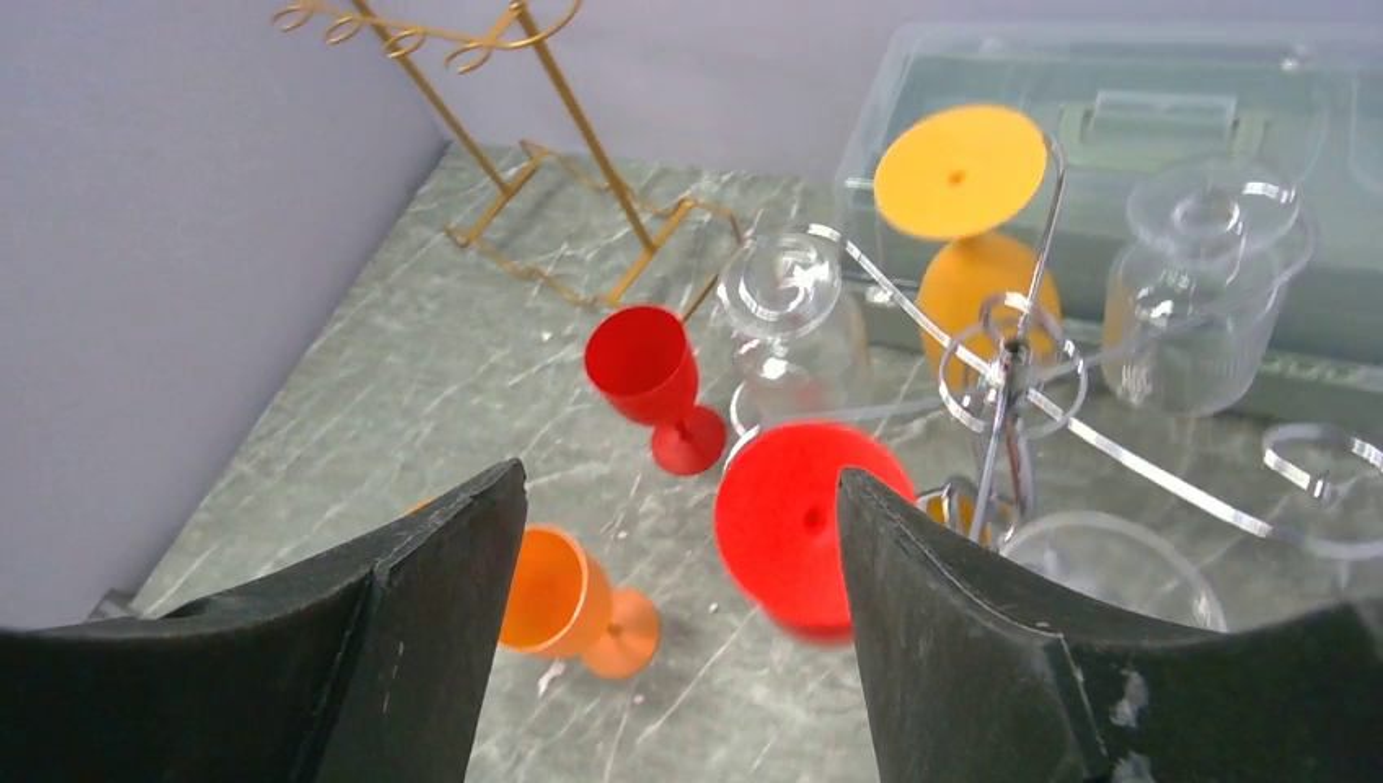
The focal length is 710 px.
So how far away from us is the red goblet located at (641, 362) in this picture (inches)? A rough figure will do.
Its depth is about 23 in.
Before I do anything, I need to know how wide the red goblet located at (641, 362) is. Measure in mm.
About 67 mm, judging by the image.
